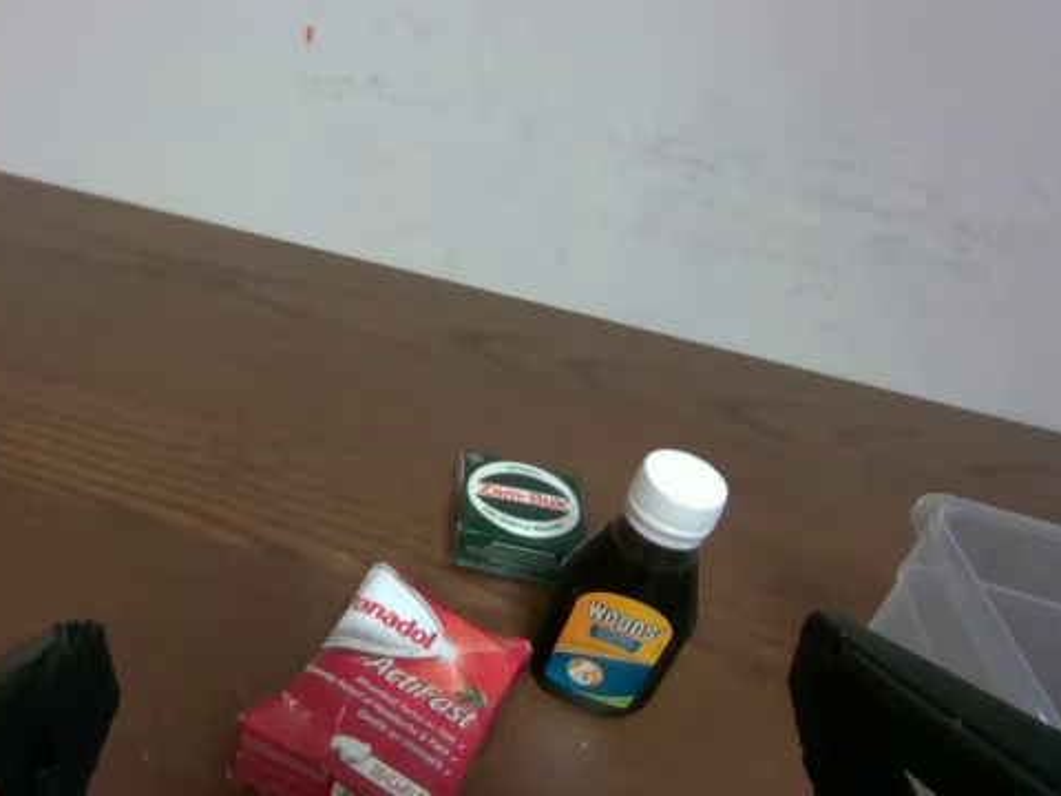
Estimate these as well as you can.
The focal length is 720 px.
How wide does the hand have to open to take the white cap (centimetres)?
2.8 cm.
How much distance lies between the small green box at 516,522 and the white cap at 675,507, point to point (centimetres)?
11.4 cm.
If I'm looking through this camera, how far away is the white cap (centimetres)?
23.0 cm.
